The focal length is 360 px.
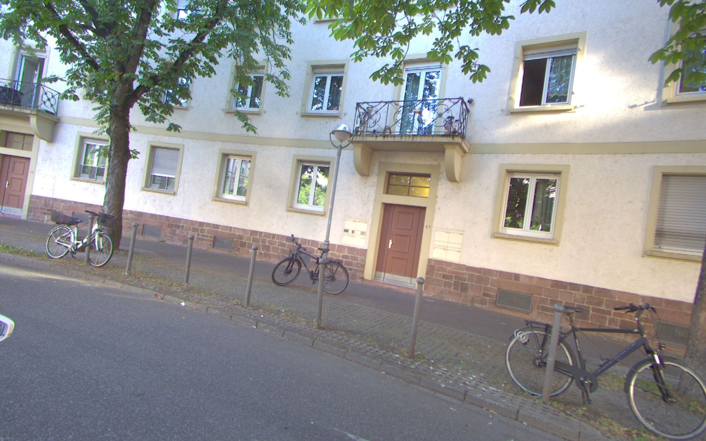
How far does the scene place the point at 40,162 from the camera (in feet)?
45.8

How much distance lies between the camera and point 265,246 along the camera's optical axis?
11967 millimetres

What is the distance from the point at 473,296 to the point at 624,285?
3075 millimetres

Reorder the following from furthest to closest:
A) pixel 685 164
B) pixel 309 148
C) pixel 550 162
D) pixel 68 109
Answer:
pixel 68 109 > pixel 309 148 > pixel 550 162 > pixel 685 164

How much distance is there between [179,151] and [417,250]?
9.19m

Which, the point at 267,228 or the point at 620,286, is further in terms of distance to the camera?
the point at 267,228

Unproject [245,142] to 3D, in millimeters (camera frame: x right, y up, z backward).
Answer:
(-3765, 2913, -12491)

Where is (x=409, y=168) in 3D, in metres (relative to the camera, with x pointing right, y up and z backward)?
(1.54, 1.68, -10.25)

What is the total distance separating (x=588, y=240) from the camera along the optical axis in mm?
7966

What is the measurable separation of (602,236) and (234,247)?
10.4m

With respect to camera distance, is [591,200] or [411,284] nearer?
[591,200]

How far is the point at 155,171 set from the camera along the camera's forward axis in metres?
13.5

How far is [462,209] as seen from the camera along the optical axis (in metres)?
9.45

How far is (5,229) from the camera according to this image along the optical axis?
1100cm

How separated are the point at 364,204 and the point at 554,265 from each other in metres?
5.15

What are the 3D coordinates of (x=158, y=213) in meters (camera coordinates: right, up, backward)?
(-7.16, 0.60, -13.25)

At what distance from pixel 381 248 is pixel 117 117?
7.60 m

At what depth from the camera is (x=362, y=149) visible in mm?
10158

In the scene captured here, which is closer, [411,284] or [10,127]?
[411,284]

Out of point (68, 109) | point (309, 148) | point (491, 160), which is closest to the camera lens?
point (491, 160)

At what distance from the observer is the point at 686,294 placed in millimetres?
6970

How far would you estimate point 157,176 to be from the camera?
1351 centimetres

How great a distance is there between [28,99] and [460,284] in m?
18.4
